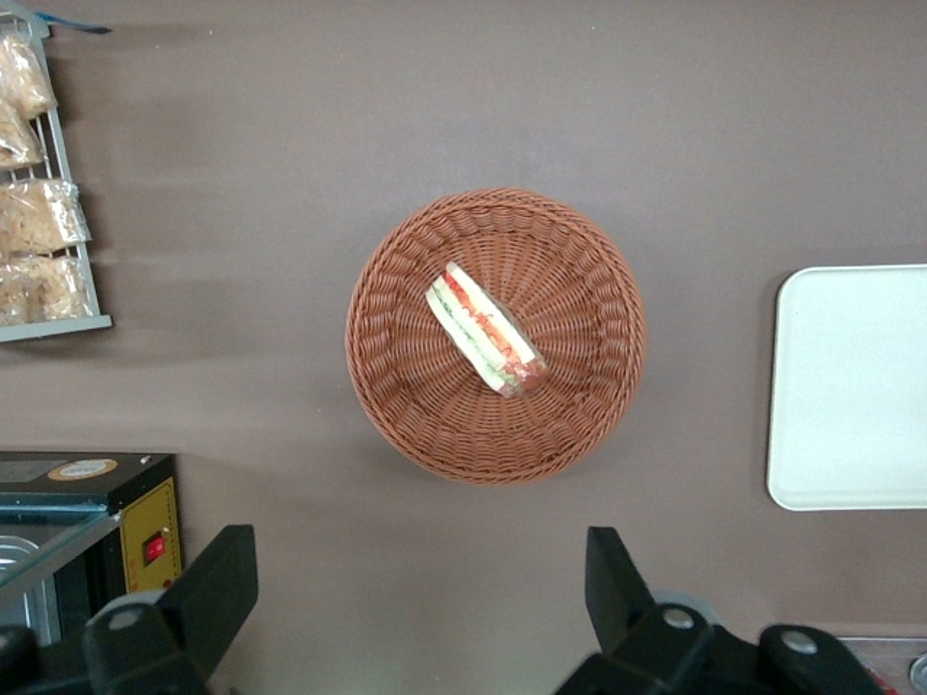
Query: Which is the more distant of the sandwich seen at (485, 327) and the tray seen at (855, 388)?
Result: The tray.
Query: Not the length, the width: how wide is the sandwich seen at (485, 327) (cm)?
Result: 5.3 centimetres.
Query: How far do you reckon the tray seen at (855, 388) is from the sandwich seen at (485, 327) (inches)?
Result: 16.3 inches.
